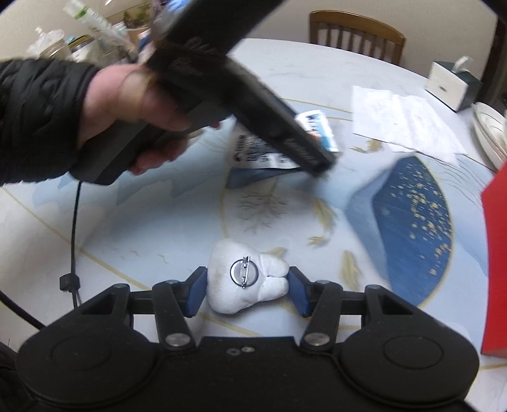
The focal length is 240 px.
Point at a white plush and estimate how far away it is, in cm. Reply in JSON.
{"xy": [226, 296], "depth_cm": 13.1}
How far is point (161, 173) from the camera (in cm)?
24.8
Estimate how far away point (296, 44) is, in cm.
45.3
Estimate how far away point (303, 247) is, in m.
0.190
